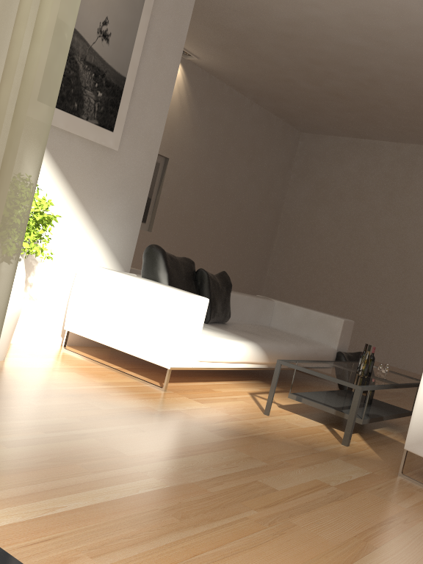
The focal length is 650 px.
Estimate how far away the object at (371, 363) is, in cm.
522.9
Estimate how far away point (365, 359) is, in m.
5.10
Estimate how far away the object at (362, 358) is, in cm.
532.3
